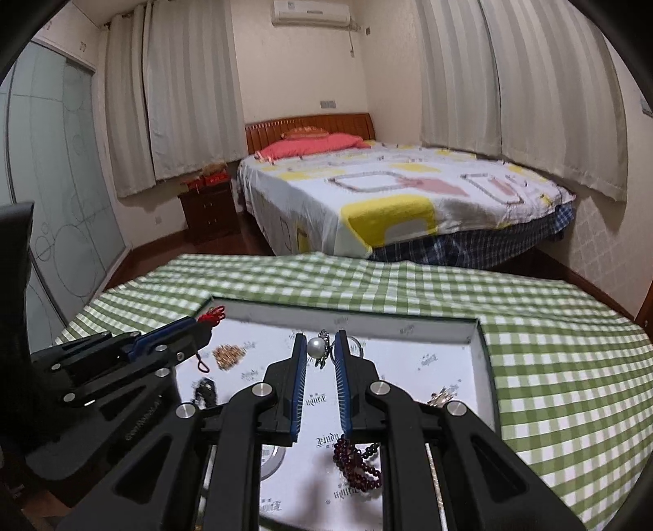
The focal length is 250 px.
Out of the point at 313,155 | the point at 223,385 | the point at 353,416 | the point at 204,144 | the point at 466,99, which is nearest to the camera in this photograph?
the point at 353,416

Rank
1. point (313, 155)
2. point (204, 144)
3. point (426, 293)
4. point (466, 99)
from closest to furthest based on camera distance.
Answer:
point (426, 293) → point (466, 99) → point (313, 155) → point (204, 144)

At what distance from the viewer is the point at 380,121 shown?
2.235 m

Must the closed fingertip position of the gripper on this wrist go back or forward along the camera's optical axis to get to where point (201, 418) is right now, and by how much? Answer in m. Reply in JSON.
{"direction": "back", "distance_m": 0.067}

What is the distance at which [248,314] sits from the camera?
1.017ft

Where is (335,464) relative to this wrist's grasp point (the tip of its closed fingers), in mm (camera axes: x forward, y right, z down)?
(27, 12, 107)

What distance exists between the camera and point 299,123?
2.136m

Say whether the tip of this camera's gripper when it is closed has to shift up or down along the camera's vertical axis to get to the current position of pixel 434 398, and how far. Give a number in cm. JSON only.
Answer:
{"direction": "down", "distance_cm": 6.7}

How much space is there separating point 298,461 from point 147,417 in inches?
5.43

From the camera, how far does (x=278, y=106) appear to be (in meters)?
2.039

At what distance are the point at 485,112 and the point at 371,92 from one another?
154.5cm

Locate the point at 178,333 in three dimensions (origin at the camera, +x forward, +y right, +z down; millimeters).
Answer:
(135, -86, 33)

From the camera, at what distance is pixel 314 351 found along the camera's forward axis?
0.126m

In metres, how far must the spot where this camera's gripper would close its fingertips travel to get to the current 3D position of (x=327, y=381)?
0.117

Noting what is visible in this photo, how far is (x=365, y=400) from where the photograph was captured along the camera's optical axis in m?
0.072

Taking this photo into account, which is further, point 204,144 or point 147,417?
point 204,144

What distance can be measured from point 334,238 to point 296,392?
409 mm

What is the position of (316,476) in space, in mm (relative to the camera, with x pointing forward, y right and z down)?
(148, -2, 151)

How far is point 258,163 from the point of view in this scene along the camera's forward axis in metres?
1.687

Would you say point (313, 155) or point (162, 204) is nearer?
point (313, 155)

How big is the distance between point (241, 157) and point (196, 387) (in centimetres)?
227.9

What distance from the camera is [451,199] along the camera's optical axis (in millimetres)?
508

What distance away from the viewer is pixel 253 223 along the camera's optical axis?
223.4 cm

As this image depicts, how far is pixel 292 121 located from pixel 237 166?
0.701 meters

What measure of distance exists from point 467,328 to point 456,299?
0.117m

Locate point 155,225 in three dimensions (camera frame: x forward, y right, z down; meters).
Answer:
(2.092, -1.648, -0.548)

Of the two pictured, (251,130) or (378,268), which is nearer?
(378,268)
